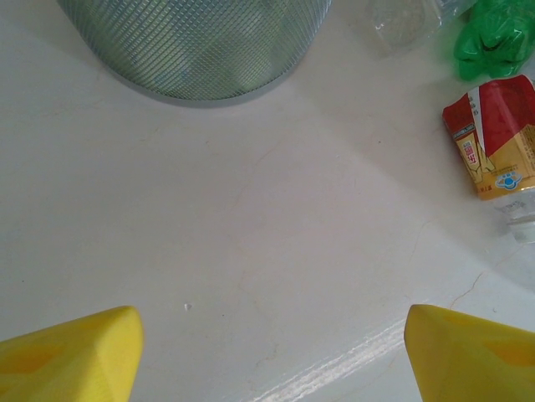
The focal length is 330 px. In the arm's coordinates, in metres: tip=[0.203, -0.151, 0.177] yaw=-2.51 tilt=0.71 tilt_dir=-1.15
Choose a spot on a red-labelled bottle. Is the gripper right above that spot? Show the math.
Red-labelled bottle: pixel (493, 139)
Where the gripper would land: (237, 297)
Error right in the image ≈ 0.199 m
Error up in the image ≈ 0.117 m
Image right, in the arm's axes = (cos(yaw), sin(yaw)) = (cos(-2.51), sin(-2.51)) = (-0.807, -0.590)
Image up, in the arm's axes = (-sin(yaw), cos(yaw)) = (0.590, -0.807)
Move = error right · image right + error up · image up = 0.199 · (-0.807, -0.590) + 0.117 · (0.590, -0.807) = (-0.092, -0.212) m
Goal = tip + move = (0.203, -0.151) + (-0.092, -0.212) = (0.111, -0.363) m
Length of the move = √((-0.092)² + (-0.212)²) = 0.231 m
Lined up (within 0.02 m)? 0.231 ≥ 0.02, so no
